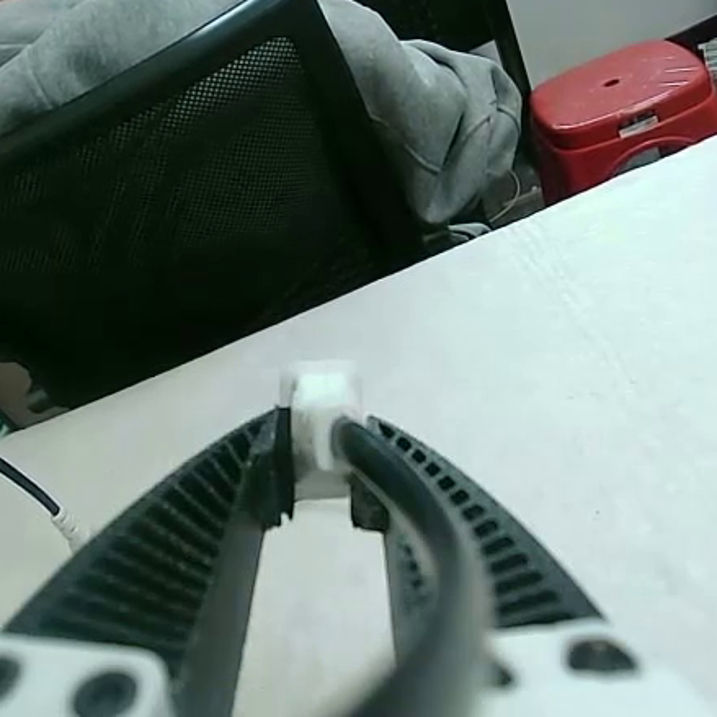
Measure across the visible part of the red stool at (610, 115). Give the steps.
Real span: about 23.1 cm
Opposite edges: (534, 148), (710, 73)
Apparent span = sqrt((710 - 534)^2 + (148 - 73)^2) = 191 px
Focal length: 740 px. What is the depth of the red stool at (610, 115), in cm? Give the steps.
Depth = focal length * real span / apparent span = 740 * 23.1 / 191 = 89.5 cm
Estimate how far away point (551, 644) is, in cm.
7.7
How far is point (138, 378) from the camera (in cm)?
67.3
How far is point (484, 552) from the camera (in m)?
0.094
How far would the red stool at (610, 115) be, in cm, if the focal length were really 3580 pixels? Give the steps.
Depth = focal length * real span / apparent span = 3580 * 23.1 / 191 = 433.0 cm
